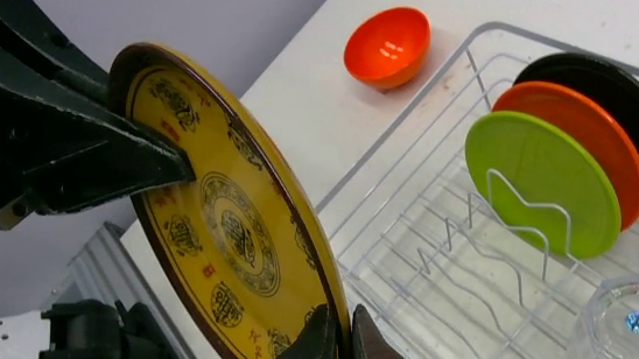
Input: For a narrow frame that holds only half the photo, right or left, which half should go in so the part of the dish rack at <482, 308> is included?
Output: right
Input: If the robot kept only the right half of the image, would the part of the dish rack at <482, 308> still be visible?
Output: yes
